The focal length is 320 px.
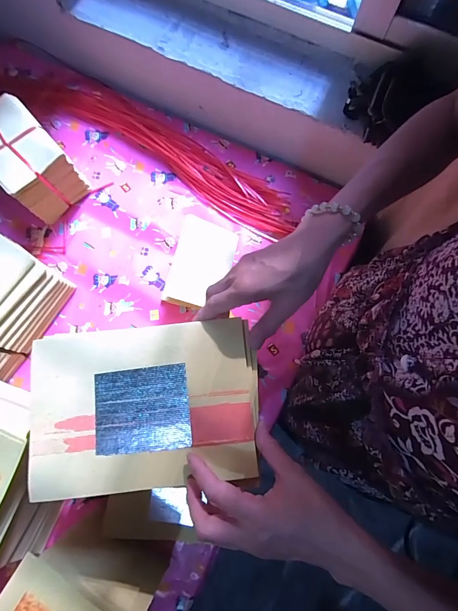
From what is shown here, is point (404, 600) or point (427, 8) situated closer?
point (404, 600)

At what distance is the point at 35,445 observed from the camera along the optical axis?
1.061 ft

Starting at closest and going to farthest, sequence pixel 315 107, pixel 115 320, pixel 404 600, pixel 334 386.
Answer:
1. pixel 404 600
2. pixel 334 386
3. pixel 315 107
4. pixel 115 320

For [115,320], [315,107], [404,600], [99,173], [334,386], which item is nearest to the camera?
[404,600]

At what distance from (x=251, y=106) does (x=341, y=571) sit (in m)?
0.676

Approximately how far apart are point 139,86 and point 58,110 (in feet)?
0.602

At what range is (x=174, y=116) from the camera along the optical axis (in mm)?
721

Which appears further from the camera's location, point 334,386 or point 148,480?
point 334,386

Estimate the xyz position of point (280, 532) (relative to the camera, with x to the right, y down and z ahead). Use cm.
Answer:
(4.1, 18.3, 25.8)

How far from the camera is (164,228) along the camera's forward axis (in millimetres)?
663

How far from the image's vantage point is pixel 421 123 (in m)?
0.318

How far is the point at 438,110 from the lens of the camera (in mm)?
313

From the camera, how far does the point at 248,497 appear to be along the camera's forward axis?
27.0cm

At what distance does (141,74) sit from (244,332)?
632 mm

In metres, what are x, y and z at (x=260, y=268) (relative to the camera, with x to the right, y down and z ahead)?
(0.030, -0.034, 0.299)

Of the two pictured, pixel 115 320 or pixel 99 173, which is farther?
pixel 99 173

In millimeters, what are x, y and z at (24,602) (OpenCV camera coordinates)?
(-247, 357, 385)

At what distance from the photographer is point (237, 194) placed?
26.00 inches

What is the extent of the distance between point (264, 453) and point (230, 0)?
710mm

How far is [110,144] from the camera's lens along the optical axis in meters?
0.699

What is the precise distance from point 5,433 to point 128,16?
0.725 metres

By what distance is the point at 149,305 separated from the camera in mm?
632

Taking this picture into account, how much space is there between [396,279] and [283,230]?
366 millimetres
